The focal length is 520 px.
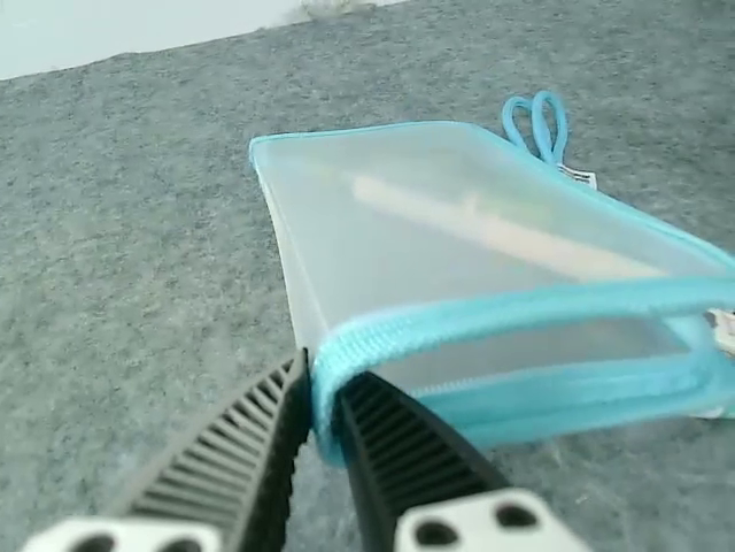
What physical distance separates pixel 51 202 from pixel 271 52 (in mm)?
177

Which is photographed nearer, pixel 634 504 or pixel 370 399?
pixel 370 399

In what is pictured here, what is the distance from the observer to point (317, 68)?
0.351 m

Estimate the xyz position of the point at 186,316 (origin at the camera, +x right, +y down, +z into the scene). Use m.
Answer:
(-0.084, 0.017, 0.243)

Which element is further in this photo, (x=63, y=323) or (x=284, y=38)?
(x=284, y=38)

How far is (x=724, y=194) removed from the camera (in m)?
0.245

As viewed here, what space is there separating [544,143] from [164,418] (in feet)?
0.764

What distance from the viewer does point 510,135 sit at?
0.289m

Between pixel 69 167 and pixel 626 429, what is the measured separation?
0.327 meters

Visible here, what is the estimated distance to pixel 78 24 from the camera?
37.8cm

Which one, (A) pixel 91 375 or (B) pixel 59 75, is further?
(B) pixel 59 75

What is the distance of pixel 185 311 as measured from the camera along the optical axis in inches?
9.67

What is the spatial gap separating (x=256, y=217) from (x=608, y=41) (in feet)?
0.826

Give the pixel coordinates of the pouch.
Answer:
(459,246)

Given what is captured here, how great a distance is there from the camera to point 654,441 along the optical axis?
0.179 m

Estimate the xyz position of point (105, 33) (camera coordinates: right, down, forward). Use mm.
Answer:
(-193, -181, 383)

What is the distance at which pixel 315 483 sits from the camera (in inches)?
7.26

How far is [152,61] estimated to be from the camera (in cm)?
37.9
